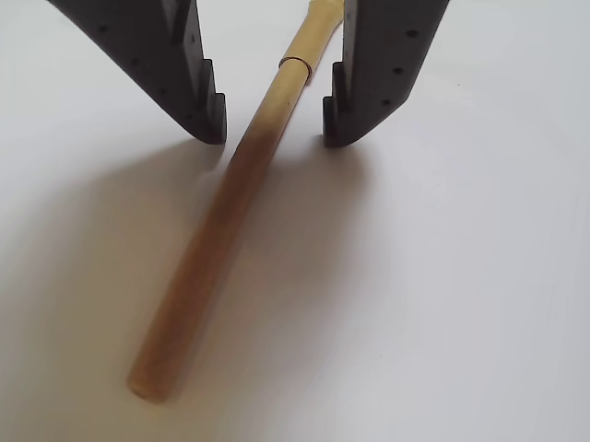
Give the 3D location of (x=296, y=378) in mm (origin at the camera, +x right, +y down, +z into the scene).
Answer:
(3, 50, 72)

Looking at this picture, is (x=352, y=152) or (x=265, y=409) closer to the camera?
(x=265, y=409)

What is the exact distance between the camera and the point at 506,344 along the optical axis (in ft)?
0.252

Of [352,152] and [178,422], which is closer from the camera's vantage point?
[178,422]

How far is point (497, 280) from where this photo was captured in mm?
83

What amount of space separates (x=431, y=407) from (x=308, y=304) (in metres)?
0.049

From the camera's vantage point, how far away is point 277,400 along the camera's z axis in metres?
0.071

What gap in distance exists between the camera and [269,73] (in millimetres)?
109

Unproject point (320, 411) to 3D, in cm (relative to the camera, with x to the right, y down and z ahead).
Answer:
(1.0, 5.9, 7.0)

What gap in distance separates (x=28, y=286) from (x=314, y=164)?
11.4 cm

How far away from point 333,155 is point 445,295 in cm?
6.8

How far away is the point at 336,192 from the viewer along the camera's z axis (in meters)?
0.091

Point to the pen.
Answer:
(220,221)

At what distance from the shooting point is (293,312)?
0.255 ft

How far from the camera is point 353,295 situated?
80 millimetres

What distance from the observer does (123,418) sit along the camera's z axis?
0.225 feet

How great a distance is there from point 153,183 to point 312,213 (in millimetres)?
65
